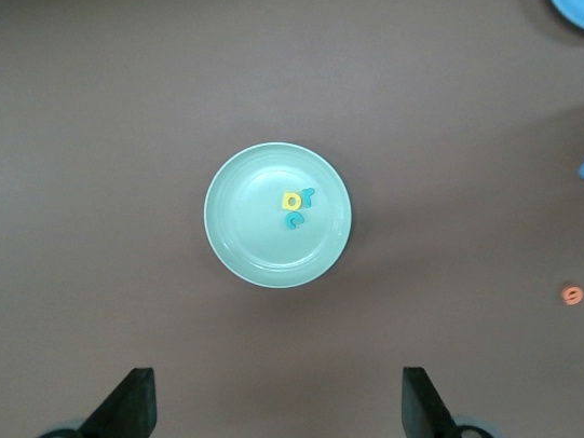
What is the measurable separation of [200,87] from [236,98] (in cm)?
5.1

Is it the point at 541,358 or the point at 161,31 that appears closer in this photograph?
the point at 161,31

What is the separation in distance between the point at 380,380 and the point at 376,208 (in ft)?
0.849

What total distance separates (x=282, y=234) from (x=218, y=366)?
8.87 inches

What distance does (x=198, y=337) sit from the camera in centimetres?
62.4

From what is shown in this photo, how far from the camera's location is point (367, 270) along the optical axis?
594mm

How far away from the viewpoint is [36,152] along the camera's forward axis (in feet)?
1.948

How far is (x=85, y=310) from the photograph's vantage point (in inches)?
24.69

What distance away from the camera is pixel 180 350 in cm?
62.9

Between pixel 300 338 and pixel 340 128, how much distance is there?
1.005 ft

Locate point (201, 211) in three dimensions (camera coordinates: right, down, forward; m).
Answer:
(-0.127, -0.010, 0.594)

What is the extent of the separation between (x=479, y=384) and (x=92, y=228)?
0.613 meters

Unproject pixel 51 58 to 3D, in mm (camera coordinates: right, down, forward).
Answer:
(-325, -217, 572)

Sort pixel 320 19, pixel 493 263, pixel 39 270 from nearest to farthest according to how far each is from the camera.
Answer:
pixel 320 19
pixel 493 263
pixel 39 270

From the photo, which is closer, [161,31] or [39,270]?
[161,31]

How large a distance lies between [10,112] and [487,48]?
0.653 meters

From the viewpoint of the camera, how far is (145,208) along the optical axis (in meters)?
0.598

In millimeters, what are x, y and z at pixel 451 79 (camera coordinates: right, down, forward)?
(213, -186, 547)

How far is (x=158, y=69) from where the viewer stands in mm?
566

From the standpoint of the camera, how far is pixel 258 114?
569mm

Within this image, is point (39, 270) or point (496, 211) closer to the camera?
point (496, 211)

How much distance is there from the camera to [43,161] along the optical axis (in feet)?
1.953

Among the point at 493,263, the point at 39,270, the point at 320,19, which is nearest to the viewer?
the point at 320,19
